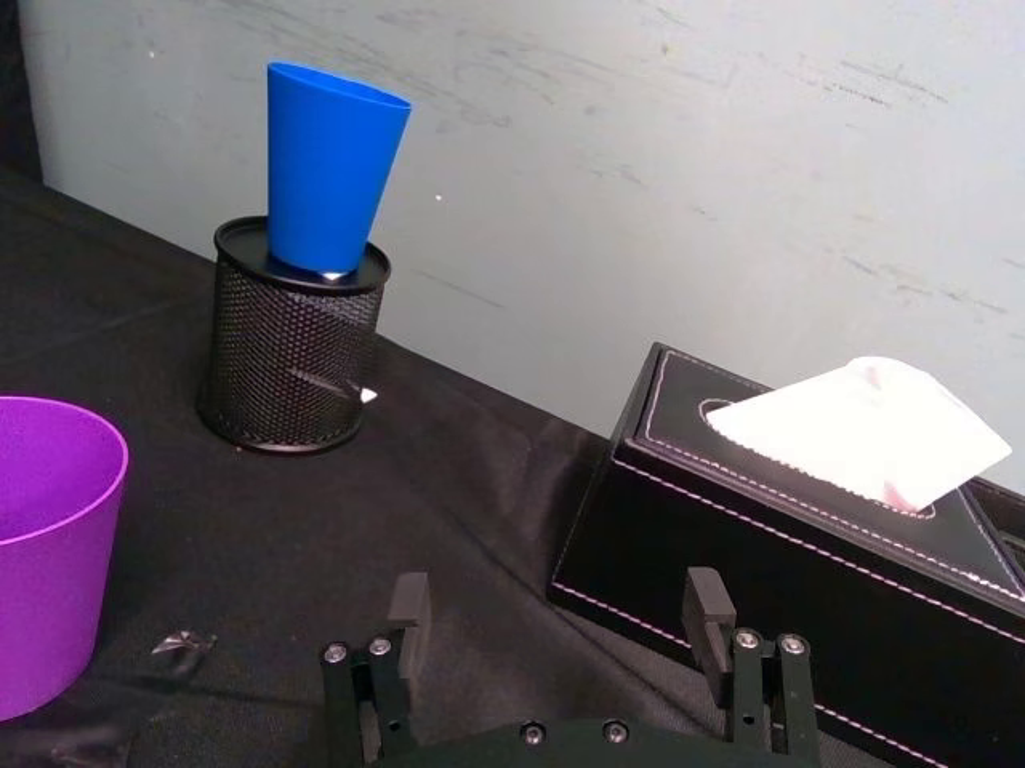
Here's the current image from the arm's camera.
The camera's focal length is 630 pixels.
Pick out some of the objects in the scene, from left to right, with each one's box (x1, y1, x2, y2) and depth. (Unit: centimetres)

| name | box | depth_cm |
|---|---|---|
| purple plastic cup | [0, 397, 128, 722] | 20.0 |
| black mesh pen holder | [197, 216, 391, 454] | 29.4 |
| blue plastic cup | [267, 62, 412, 274] | 26.1 |
| black leather tissue box | [549, 346, 1025, 768] | 24.4 |
| white tissue | [706, 357, 1011, 512] | 29.3 |

